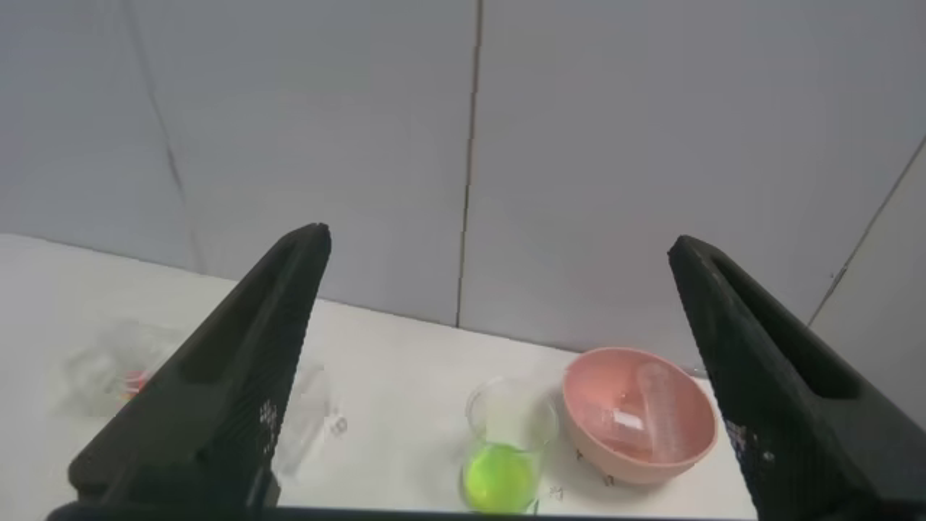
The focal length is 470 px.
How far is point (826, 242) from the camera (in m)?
0.47
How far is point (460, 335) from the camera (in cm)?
63.8
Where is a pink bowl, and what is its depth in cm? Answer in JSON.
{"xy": [599, 381], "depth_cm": 52.4}
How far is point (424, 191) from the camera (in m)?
0.55
